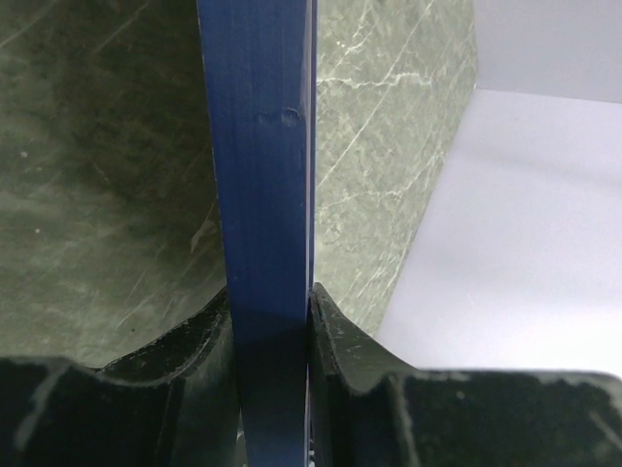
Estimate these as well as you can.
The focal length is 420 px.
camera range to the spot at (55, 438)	35 mm
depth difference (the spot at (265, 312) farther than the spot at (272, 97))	25 mm
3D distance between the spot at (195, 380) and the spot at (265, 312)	34 mm
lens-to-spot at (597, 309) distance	772 mm
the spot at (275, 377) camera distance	112 mm
